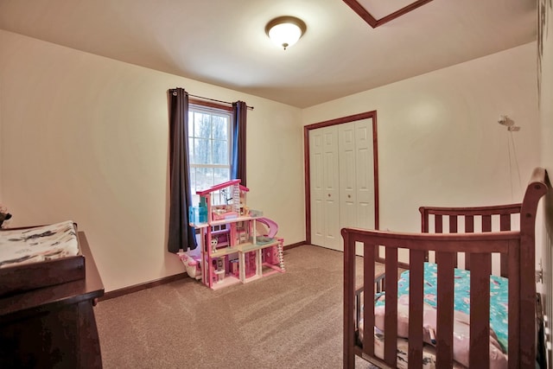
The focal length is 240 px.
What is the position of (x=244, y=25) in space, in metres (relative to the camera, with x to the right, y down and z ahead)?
(-0.26, -1.25, 1.89)

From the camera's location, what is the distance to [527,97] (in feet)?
7.37

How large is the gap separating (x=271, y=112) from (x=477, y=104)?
254 cm

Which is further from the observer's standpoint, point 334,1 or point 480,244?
point 334,1

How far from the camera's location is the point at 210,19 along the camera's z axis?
5.95 ft

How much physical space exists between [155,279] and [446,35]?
3707 millimetres

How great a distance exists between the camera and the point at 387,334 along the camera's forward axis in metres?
1.06

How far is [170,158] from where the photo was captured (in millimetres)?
2738

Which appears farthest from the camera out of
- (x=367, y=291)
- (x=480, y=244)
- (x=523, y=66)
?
(x=523, y=66)

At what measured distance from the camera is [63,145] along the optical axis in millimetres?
2154

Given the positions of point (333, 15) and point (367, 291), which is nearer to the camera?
point (367, 291)

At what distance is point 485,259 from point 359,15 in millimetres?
1746

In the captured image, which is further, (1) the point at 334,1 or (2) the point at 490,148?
(2) the point at 490,148

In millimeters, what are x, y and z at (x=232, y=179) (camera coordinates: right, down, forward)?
(-587, -70, 3225)

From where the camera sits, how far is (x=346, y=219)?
12.1ft

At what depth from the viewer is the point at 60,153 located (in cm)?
214

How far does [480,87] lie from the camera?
2.50m

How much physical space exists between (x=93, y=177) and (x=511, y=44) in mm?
4151

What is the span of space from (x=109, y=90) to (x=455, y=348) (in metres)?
3.18

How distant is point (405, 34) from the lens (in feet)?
6.65

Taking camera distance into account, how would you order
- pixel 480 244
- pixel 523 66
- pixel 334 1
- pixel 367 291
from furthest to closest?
pixel 523 66
pixel 334 1
pixel 367 291
pixel 480 244

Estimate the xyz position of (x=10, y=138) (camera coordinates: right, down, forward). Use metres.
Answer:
(-2.16, -0.37, 1.95)

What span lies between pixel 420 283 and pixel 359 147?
2774 mm
